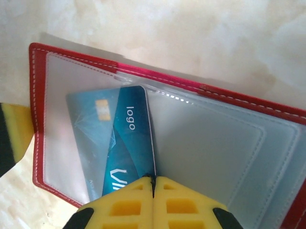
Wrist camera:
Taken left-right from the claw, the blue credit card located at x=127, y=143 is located 1.4 cm left.
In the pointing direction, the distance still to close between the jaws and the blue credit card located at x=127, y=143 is 1.6 cm.
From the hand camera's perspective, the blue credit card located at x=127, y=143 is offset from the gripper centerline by 1.5 cm up.
